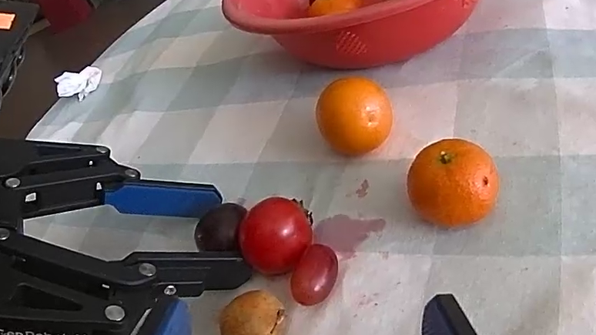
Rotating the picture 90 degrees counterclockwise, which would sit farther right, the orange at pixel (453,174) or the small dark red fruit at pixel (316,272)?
The small dark red fruit
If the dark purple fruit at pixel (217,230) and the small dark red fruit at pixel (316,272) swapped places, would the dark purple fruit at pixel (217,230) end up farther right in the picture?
Yes
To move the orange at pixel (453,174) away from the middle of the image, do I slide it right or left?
Right
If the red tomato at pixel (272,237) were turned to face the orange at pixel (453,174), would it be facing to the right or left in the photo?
Right
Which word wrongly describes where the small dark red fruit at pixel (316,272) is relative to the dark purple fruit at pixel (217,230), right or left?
Left
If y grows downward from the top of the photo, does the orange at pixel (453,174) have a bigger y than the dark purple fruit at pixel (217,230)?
No
